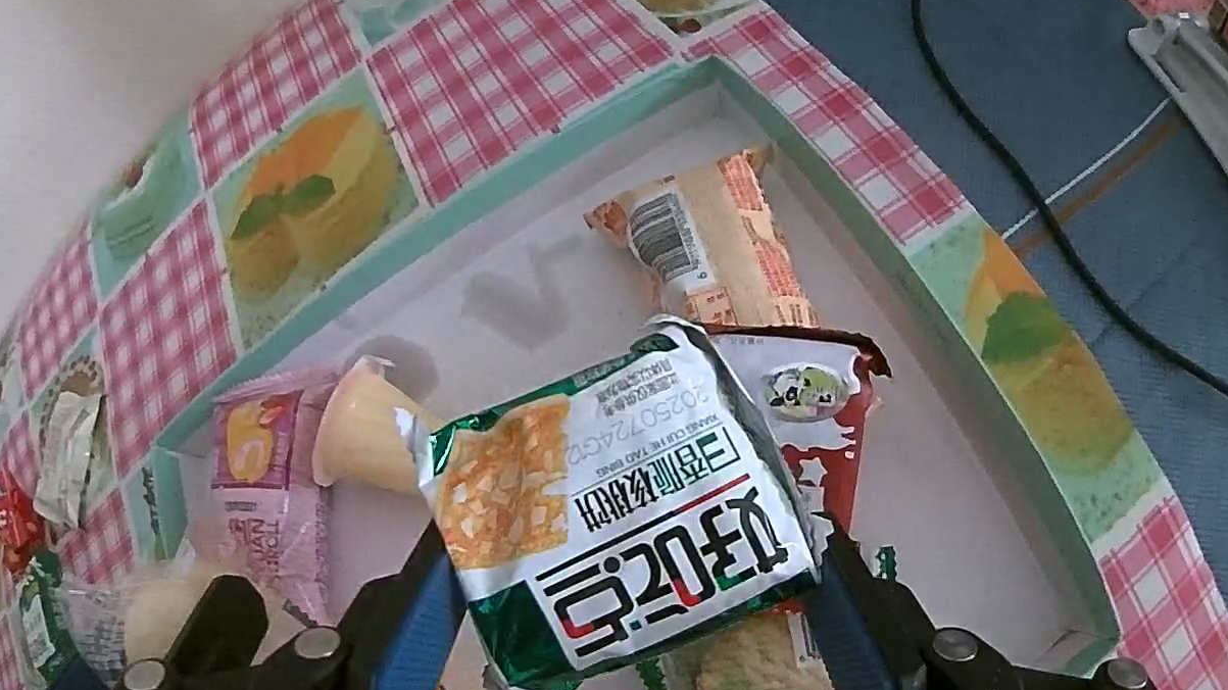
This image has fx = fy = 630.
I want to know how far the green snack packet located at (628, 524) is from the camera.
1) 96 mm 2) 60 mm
1
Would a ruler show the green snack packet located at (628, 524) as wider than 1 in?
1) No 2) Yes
2
